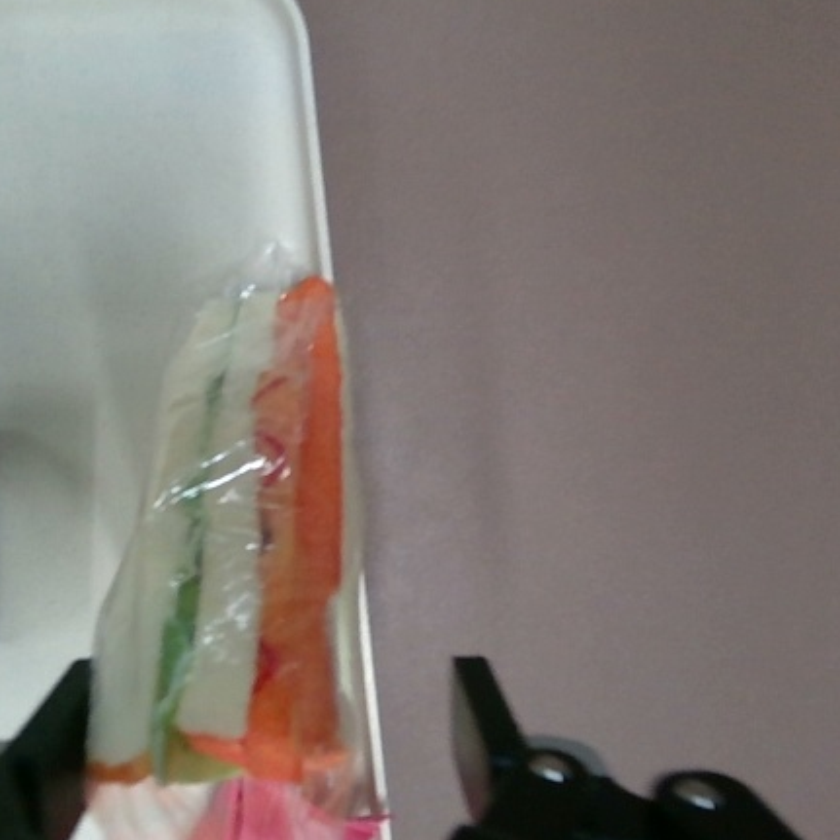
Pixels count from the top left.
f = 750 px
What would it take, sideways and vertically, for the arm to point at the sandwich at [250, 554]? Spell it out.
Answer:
Left: one centimetre / up: three centimetres.
